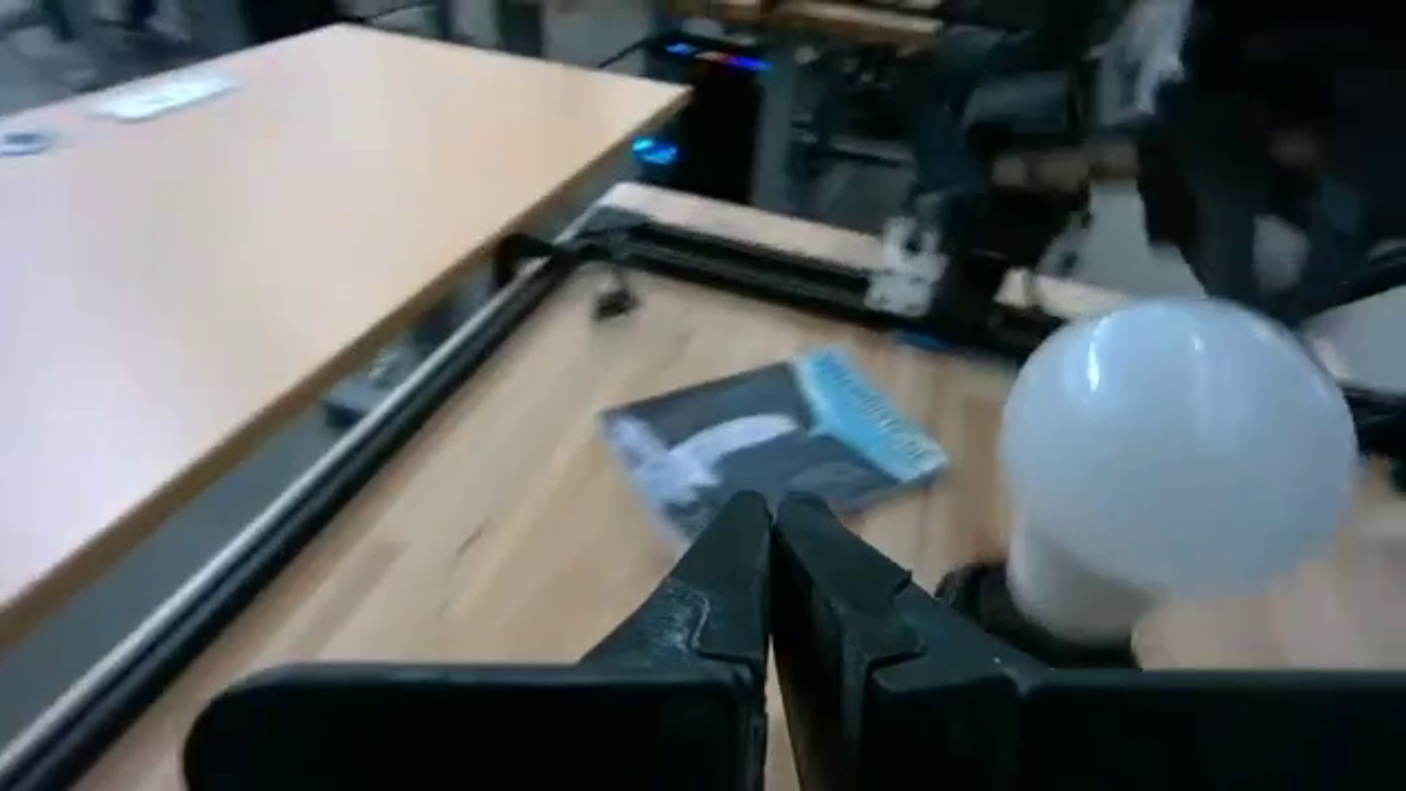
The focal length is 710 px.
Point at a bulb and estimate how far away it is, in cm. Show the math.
Location: (1178, 440)
Endpoints: (1109, 314), (1214, 592)
Span in pixels = √((1214 − 1109)² + (592 − 314)²) = 297 px
Physical span ≈ 5.2 cm
Depth = focal length × physical span ÷ span in pixels = 710 × 5.2 ÷ 297 = 12.4 cm
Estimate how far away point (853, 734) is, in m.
0.064
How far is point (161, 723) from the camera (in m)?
0.347
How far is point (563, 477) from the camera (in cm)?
49.6
